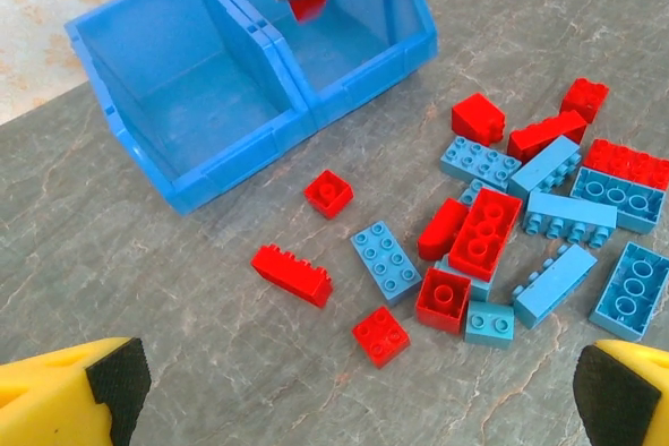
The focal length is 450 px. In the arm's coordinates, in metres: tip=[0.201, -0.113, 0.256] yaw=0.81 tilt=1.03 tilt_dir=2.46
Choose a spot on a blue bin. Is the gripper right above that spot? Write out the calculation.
Blue bin: pixel (216, 176)
Going straight down, the gripper lands at: (417, 444)
Gap right in the image ≈ -0.165 m
Gap up in the image ≈ 0.212 m
Image right, in the arm's axes = (cos(yaw), sin(yaw)) = (cos(0.81), sin(0.81)) = (0.689, 0.724)
Image up, in the arm's axes = (-sin(yaw), cos(yaw)) = (-0.724, 0.689)
Move = gap right × image right + gap up × image up = -0.165 × (0.689, 0.724) + 0.212 × (-0.724, 0.689) = (-0.267, 0.027) m
New position = tip + move = (0.201, -0.113) + (-0.267, 0.027) = (-0.066, -0.086) m
Distance to move = √((-0.267)² + 0.027²) = 0.268 m
Lined up (within 0.02 m)? 0.268 ≥ 0.02, so no
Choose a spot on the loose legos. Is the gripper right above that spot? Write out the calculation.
Loose legos: pixel (488, 232)
Going straight down, the gripper lands at: (417, 444)
Gap right in the image ≈ 0.063 m
Gap up in the image ≈ 0.133 m
Image right, in the arm's axes = (cos(yaw), sin(yaw)) = (cos(0.81), sin(0.81)) = (0.689, 0.724)
Image up, in the arm's axes = (-sin(yaw), cos(yaw)) = (-0.724, 0.689)
Move = gap right × image right + gap up × image up = 0.063 × (0.689, 0.724) + 0.133 × (-0.724, 0.689) = (-0.053, 0.137) m
New position = tip + move = (0.201, -0.113) + (-0.053, 0.137) = (0.148, 0.024) m
Distance to move = √((-0.053)² + 0.137²) = 0.147 m
Lined up (within 0.02 m)? 0.147 ≥ 0.02, so no
